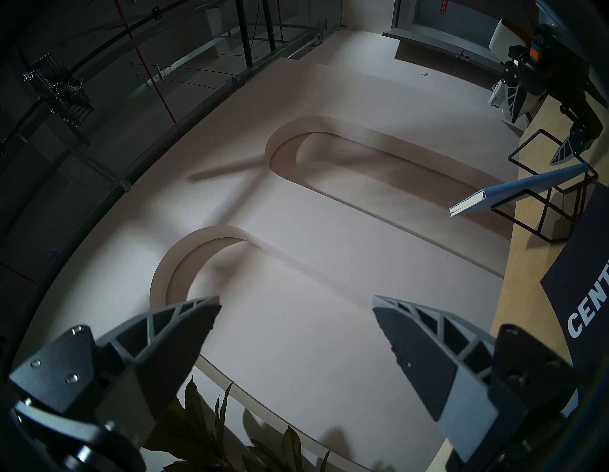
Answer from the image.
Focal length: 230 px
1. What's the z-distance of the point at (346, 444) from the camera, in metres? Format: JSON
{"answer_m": 1.072}
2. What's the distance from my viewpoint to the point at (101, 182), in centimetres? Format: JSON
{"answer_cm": 263.2}
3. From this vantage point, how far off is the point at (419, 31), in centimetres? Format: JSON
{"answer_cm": 398.4}
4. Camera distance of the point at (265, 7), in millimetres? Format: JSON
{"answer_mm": 2880}
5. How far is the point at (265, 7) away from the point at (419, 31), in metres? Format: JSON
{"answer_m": 3.352}
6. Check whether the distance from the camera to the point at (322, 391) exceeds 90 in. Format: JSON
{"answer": false}
